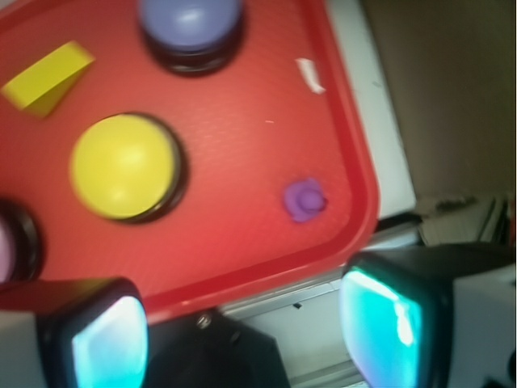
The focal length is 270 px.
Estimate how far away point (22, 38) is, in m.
0.21
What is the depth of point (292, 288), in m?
0.23
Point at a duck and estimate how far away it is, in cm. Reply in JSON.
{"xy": [305, 200], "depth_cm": 20.4}
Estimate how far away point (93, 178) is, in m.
0.18
